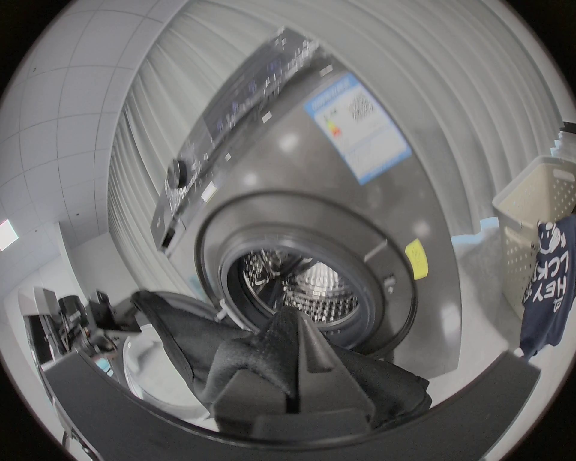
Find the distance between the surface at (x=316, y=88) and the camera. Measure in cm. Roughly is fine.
13
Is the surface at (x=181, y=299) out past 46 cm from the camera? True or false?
False.
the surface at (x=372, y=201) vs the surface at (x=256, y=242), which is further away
surface at (x=256, y=242)
